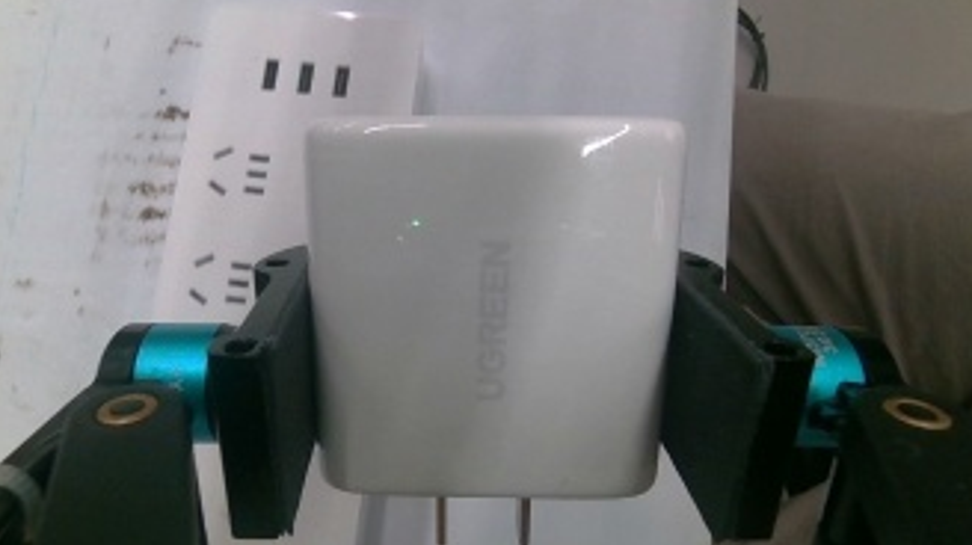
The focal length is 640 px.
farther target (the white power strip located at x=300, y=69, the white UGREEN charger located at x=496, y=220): The white power strip
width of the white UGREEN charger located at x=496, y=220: 52 mm
